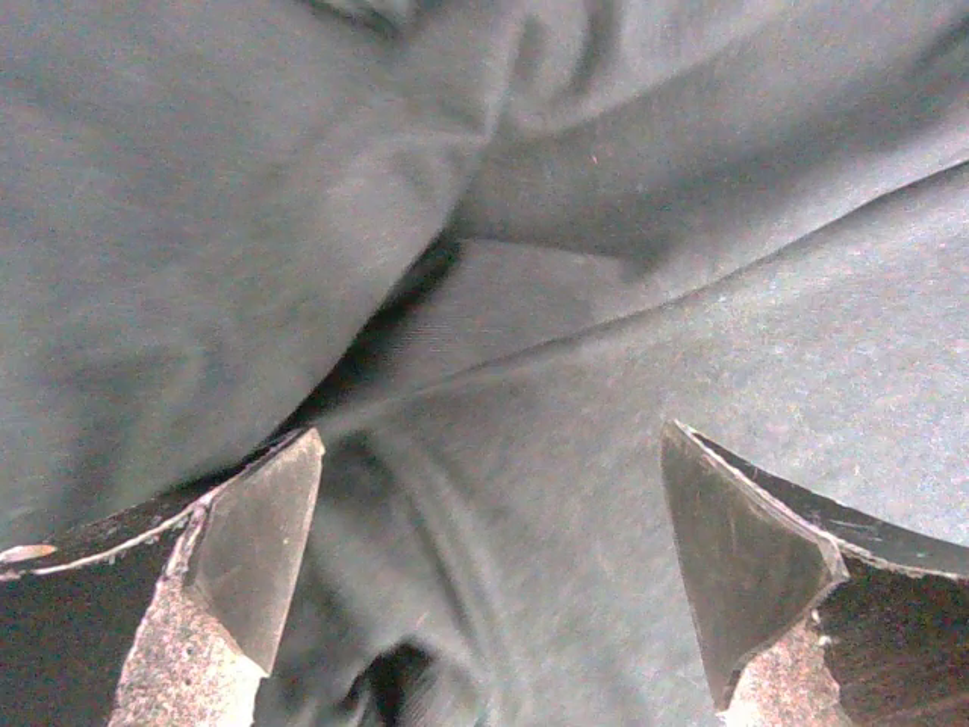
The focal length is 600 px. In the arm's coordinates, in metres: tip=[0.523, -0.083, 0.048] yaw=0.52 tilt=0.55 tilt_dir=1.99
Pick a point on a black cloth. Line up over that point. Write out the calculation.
Black cloth: at (701, 205)
Going straight down, the gripper lands at: (480, 391)
Error right in the image: about 0.062 m
Error up in the image: about 0.054 m
Image right, in the arm's axes = (cos(yaw), sin(yaw)) = (cos(0.52), sin(0.52)) = (0.868, 0.497)
Image up, in the arm's axes = (-sin(yaw), cos(yaw)) = (-0.497, 0.868)
Move = error right * image right + error up * image up = 0.062 * (0.868, 0.497) + 0.054 * (-0.497, 0.868) = (0.027, 0.078) m
New position = tip + move = (0.523, -0.083) + (0.027, 0.078) = (0.550, -0.005) m
Length of the move = sqrt(0.027^2 + 0.078^2) = 0.083 m
Lined up already (within 0.02 m)? 0.083 >= 0.02, so no
